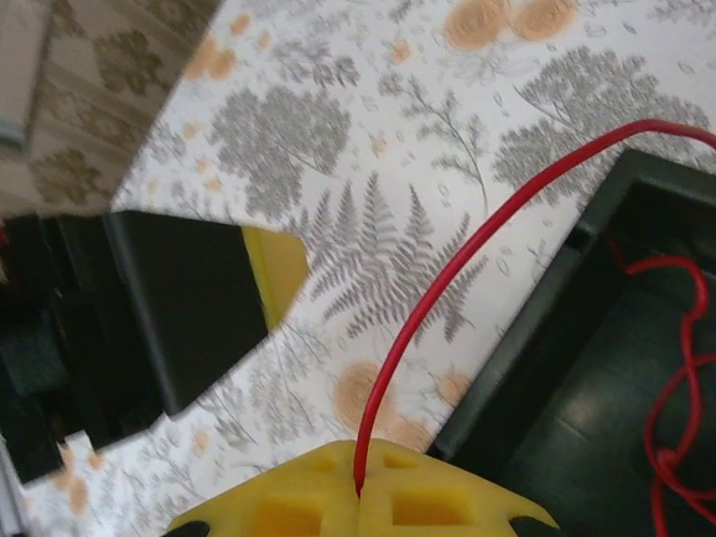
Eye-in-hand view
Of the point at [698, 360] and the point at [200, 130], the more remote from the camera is the point at [200, 130].
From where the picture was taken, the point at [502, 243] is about 0.256m away.
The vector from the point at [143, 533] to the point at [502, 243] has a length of 0.332m.
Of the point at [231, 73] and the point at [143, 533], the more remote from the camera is the point at [231, 73].
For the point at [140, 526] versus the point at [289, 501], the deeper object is the point at [140, 526].
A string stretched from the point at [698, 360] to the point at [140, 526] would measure 0.377m.
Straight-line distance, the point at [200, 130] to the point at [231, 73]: 0.057m.
